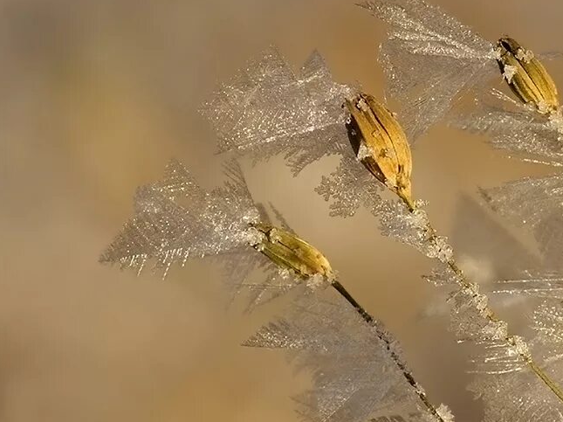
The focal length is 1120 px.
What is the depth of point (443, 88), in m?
0.112
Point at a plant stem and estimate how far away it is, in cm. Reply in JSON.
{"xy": [549, 383], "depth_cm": 10.9}
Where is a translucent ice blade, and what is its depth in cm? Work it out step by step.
Position in the image: (182, 220)
Opposite edges: (104, 252), (250, 199)
Apparent size = sqrt((250 - 104)^2 + (252 - 199)^2) = 155 px
Actual size ≈ 1.5 cm
Depth = focal length * actual size / apparent size = 1120 * 1.5 / 155 = 10.8 cm
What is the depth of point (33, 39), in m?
0.134
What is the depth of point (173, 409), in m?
0.132
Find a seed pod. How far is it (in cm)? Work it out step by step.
Position in the image: (381, 144)
Opposite edges: (356, 96), (413, 209)
Apparent size = sqrt((413 - 356)^2 + (209 - 96)^2) = 127 px
Actual size ≈ 1.2 cm
Depth = focal length * actual size / apparent size = 1120 * 1.2 / 127 = 10.6 cm
